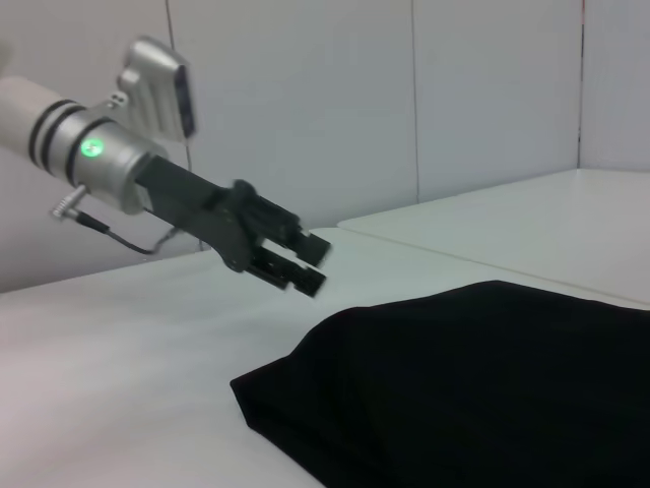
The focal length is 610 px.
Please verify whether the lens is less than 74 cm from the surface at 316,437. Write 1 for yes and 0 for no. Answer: 1
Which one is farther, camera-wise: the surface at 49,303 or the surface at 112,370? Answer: As for the surface at 49,303 and the surface at 112,370, the farther away is the surface at 49,303.
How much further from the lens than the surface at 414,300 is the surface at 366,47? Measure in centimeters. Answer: The surface at 366,47 is farther from the camera than the surface at 414,300 by 37.1 cm.
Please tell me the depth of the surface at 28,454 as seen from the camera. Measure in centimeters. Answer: The range from the camera to the surface at 28,454 is 37.2 cm.
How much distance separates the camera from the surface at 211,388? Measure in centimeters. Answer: From the lens, the surface at 211,388 is about 43.8 cm away.
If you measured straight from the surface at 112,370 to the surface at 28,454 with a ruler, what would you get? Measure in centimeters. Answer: From the surface at 112,370 to the surface at 28,454 it is 11.3 cm.
